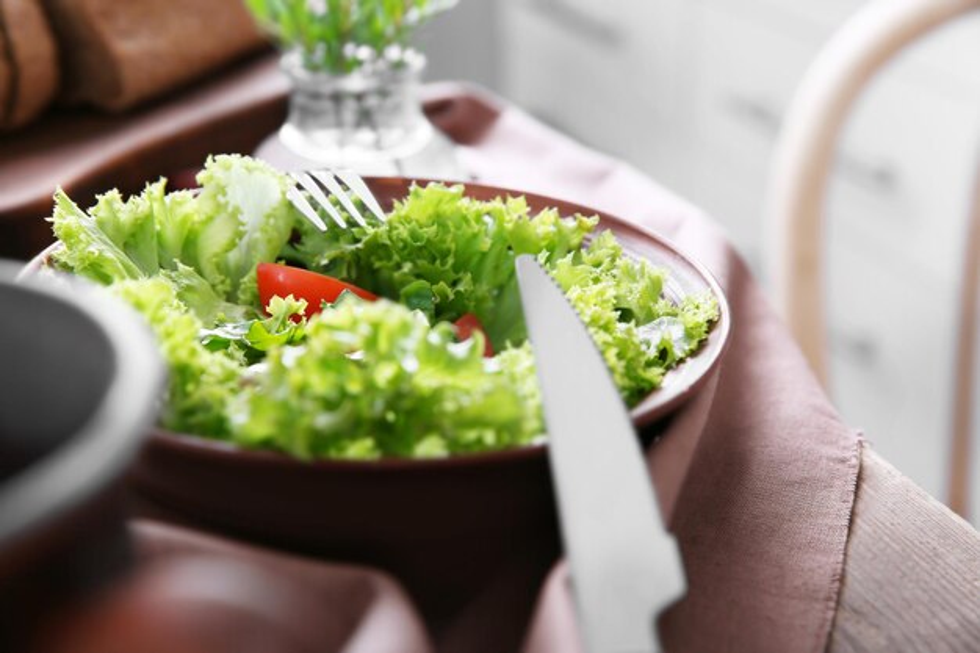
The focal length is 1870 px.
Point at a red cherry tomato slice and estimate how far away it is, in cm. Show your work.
Location: (302, 285)
Edges: (257, 279), (376, 298)
Apparent span = √((376 − 257)² + (298 − 279)²) = 121 px
Physical span ≈ 3.3 cm
Depth = focal length × physical span / apparent span = 1870 × 3.3 / 121 = 51.0 cm
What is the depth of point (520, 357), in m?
0.467
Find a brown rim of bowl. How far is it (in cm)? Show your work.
Location: (512, 453)
Edges: (149, 440), (725, 303)
Apparent span = √((725 − 149)² + (440 − 303)²) = 592 px
Physical span ≈ 14.5 cm
Depth = focal length × physical span / apparent span = 1870 × 14.5 / 592 = 45.8 cm
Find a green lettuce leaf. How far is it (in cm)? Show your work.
Location: (382, 392)
Edges: (245, 389), (539, 404)
Apparent span = √((539 − 245)² + (404 − 389)²) = 294 px
Physical span ≈ 6.8 cm
Depth = focal length × physical span / apparent span = 1870 × 6.8 / 294 = 43.3 cm
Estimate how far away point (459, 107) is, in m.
0.780
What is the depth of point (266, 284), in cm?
52.0
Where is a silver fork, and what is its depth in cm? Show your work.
Location: (335, 190)
Edges: (290, 188), (384, 212)
Apparent span = √((384 − 290)² + (212 − 188)²) = 97 px
Physical span ≈ 2.9 cm
Depth = focal length × physical span / apparent span = 1870 × 2.9 / 97 = 55.9 cm
